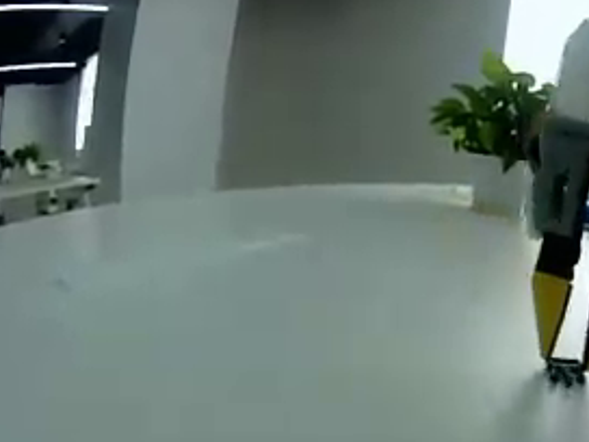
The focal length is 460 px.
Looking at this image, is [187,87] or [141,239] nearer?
[141,239]

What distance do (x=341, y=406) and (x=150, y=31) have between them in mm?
3034

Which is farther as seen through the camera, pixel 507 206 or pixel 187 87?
pixel 187 87

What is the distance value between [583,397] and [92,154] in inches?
138.33

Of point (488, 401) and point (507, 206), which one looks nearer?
point (488, 401)

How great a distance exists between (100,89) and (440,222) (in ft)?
10.033

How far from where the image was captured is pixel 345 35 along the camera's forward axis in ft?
10.058

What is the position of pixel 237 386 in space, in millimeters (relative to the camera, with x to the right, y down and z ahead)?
(-30, 76, 208)

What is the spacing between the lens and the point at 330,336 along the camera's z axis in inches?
10.43

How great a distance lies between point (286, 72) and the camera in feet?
11.458

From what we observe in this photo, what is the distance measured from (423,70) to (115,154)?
1.977m

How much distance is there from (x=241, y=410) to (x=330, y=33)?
331.0cm

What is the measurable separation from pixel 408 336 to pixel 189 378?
13.2 cm

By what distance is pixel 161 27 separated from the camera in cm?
276.5

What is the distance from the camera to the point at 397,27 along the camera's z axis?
275.2cm

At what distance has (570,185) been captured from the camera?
0.690 ft

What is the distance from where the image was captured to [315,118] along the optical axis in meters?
3.293

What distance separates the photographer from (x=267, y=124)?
3.672m

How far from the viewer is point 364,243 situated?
0.525 m

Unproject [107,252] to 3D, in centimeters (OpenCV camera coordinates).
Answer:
(-21.4, 2.4, 48.9)

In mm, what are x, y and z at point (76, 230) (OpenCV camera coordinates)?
(-331, -4, 637)

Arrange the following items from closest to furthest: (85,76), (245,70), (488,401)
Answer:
1. (488,401)
2. (245,70)
3. (85,76)

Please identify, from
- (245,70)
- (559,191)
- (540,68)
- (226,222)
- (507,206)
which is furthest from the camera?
(245,70)
